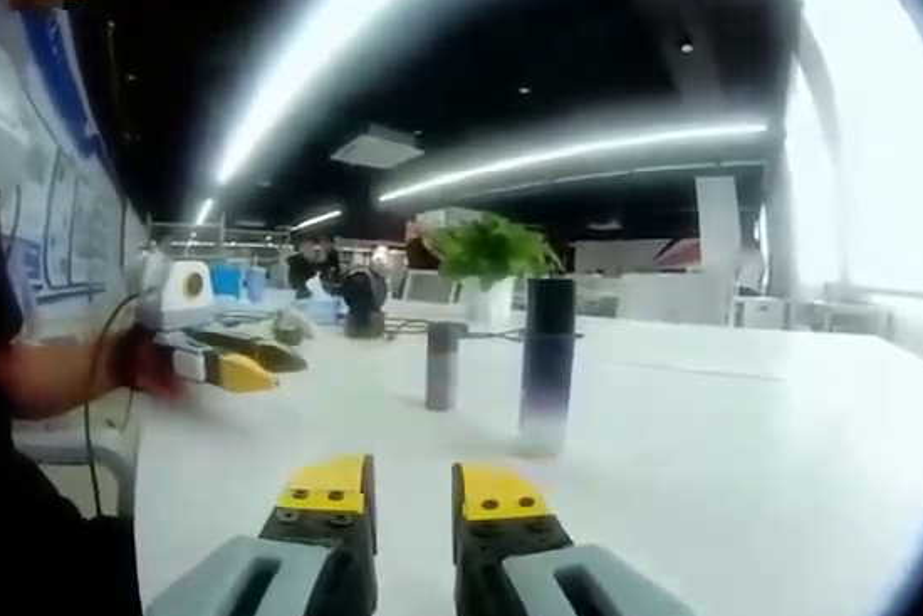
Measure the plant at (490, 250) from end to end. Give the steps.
Physical size ≈ 30.9 cm
Opposite edges: (442, 264), (542, 236)
Size in the image = √((542 − 442)² + (264 − 236)²) = 104 px
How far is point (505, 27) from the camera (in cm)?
204.3
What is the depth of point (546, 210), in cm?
533.2
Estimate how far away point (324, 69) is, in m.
2.548
